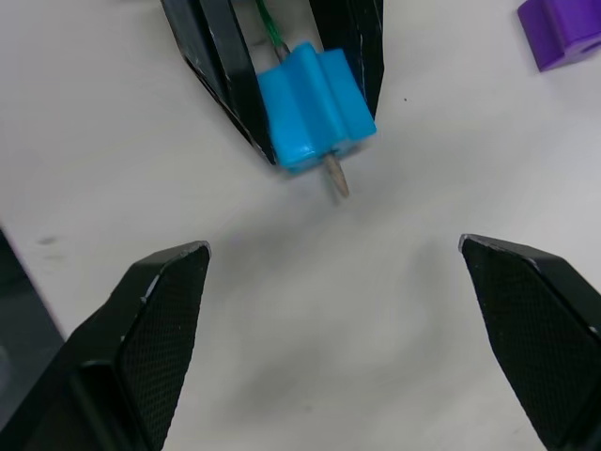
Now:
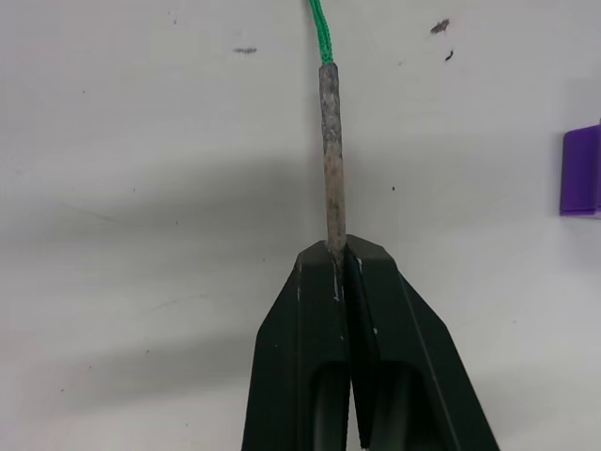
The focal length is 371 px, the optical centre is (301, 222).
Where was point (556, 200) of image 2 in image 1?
[532, 61]
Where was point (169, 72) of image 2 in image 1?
hidden
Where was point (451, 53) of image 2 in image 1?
out of view
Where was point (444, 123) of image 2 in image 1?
[423, 37]
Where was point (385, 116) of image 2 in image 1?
hidden
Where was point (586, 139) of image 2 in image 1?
[535, 4]
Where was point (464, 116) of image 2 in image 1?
[435, 27]
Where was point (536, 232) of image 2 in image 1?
[528, 91]
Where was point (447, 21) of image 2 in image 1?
out of view
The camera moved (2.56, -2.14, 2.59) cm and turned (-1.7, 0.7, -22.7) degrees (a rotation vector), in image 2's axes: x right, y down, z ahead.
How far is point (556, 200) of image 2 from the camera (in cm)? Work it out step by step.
Match in image 1: (532, 61)
Lens distortion: small
Corrected for the turn = (532, 61) rotated by (1.7, -0.7, 22.7) degrees = (574, 151)
Disparity in y = 151 - 200 = -49 px
Pixels from centre = 151 - 222 = -71 px
Depth = (focal length * move down - pixels from centre * move ahead) / disparity = (371 * (-2.14) - (-71) * 2.59) / (-49) = (-793.94 - (-183.89)) / (-49) = -610.05 / (-49) = 12.4 cm
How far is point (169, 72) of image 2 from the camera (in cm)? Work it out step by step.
Match in image 1: hidden, so can't triangulate
Depth ≈ 9.8 cm
